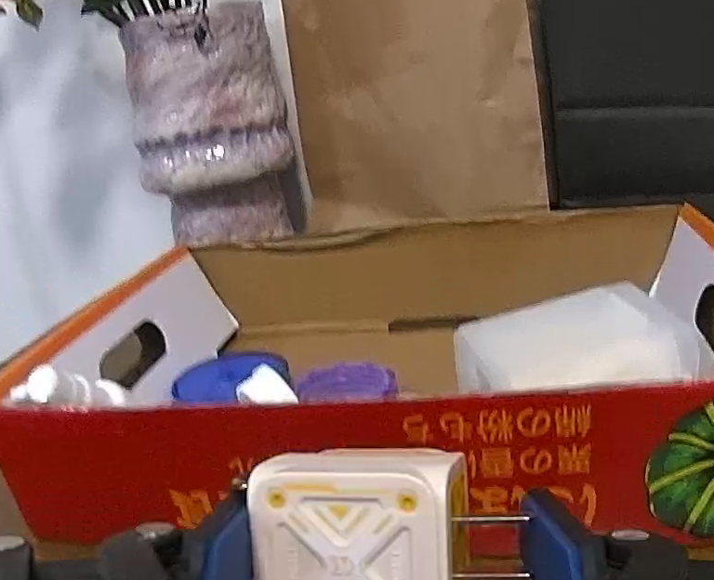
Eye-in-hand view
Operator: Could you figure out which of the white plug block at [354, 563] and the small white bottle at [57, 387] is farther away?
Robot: small white bottle
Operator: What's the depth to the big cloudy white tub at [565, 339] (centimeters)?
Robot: 25.3
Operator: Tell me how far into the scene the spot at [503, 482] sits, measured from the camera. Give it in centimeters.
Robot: 21.3
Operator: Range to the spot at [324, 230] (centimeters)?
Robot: 58.2
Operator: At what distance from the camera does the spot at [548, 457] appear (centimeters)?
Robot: 20.6
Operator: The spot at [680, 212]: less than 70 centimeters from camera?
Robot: Yes
